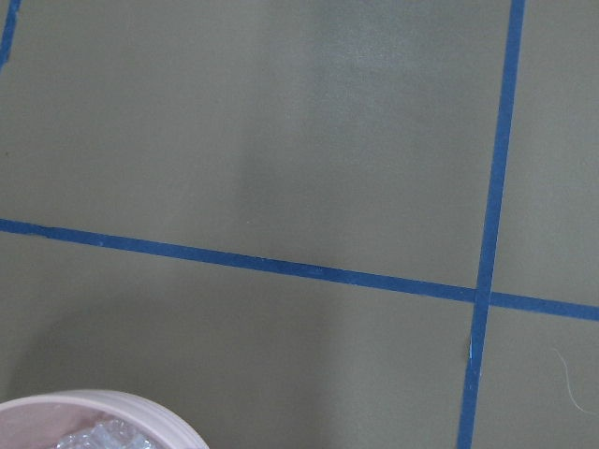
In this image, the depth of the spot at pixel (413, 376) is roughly 31.2 centimetres.
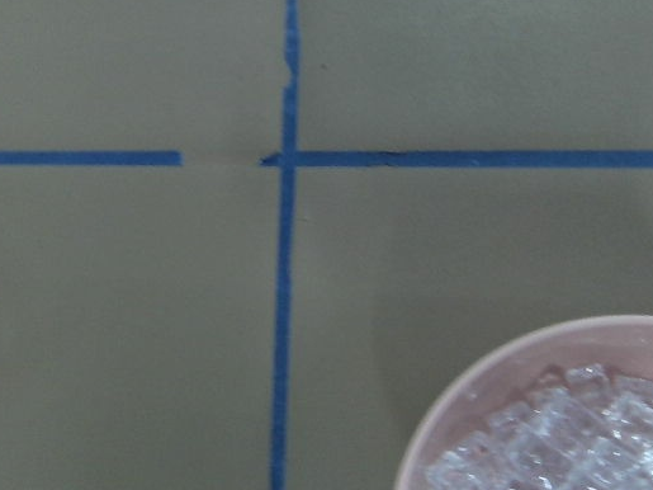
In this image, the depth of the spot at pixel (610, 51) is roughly 33.7 centimetres.
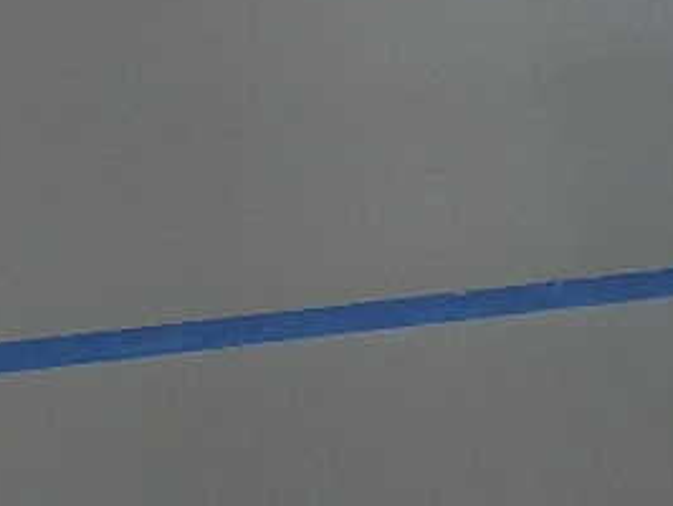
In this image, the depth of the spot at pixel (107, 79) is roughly 40.0 centimetres.
